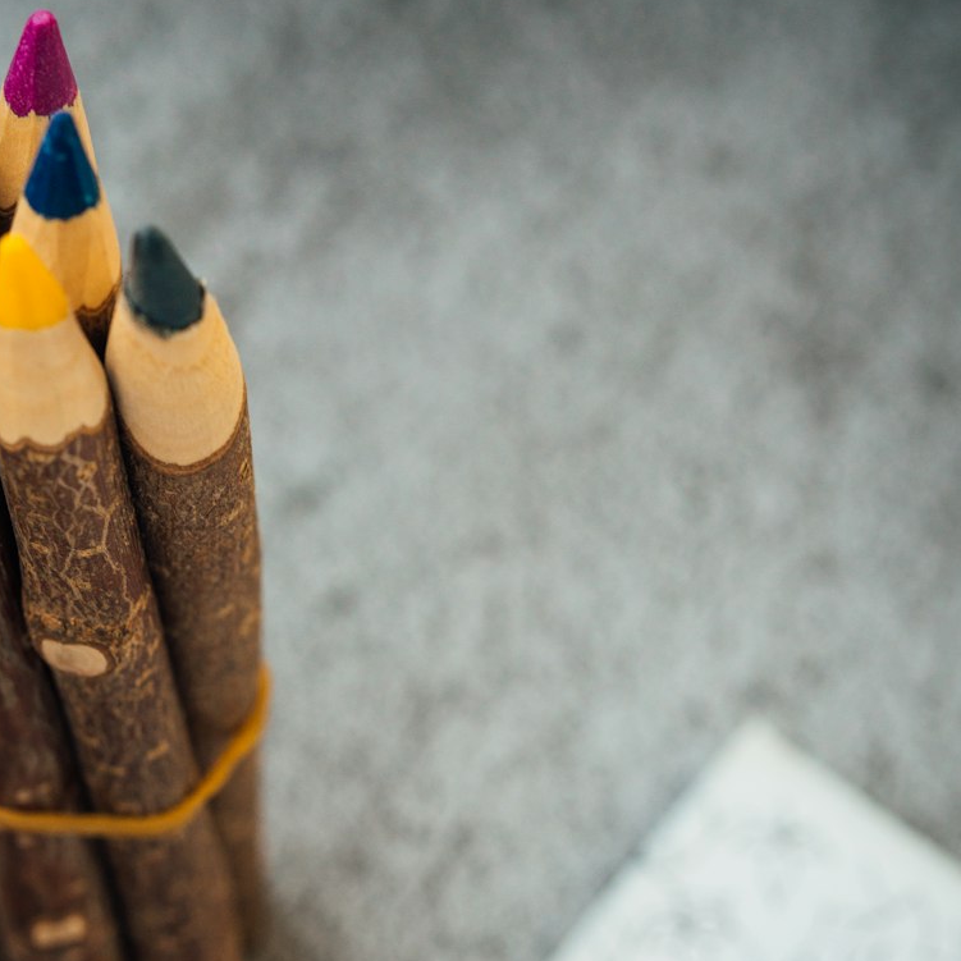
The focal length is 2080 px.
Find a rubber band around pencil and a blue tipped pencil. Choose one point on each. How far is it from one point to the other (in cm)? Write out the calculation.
Rubber band around pencil: pixel (95, 820), depth ≈ 23.5 cm
Blue tipped pencil: pixel (72, 225), depth ≈ 19.3 cm
Gap across the image ≈ 6.0 cm
Depth gap = 23.5 - 19.3 = 4.2 cm
Total distance = √(gap across the image² + depth gap²) = √(6.0² + 4.2²) = 7.3 cm
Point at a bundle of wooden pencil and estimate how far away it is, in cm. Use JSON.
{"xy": [64, 589], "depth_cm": 20.4}
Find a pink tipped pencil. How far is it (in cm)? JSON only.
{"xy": [30, 114], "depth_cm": 20.3}
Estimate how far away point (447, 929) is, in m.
0.310
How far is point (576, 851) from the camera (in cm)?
31.7
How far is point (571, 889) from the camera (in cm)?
31.4
